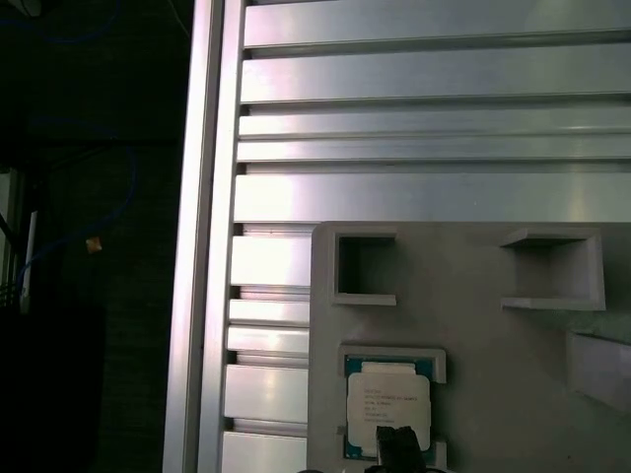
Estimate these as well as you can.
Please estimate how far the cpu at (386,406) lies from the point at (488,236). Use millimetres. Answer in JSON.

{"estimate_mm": 110}

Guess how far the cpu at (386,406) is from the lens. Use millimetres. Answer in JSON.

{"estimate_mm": 204}

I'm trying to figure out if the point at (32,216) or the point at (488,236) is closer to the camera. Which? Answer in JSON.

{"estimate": "point at (488,236)"}

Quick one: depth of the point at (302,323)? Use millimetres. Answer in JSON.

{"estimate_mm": 235}

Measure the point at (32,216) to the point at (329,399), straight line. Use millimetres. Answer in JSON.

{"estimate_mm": 1122}

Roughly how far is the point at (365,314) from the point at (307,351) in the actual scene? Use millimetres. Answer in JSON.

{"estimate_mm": 41}

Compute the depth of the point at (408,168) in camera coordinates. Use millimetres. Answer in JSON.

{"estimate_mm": 238}

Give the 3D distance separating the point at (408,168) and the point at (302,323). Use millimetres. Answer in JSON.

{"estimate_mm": 114}

